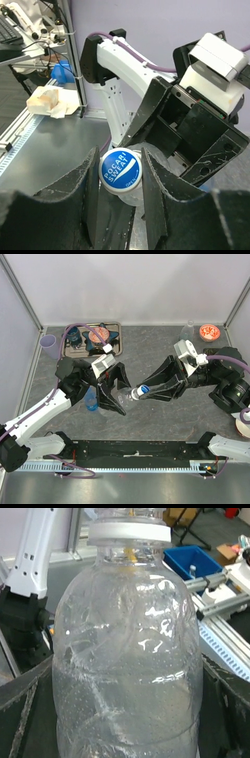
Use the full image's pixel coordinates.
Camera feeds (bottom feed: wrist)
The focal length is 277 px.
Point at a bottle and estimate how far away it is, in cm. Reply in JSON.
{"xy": [126, 656], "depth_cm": 9.0}
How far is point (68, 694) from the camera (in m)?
0.097
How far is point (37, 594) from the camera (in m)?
0.473
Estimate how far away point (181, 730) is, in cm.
10.0
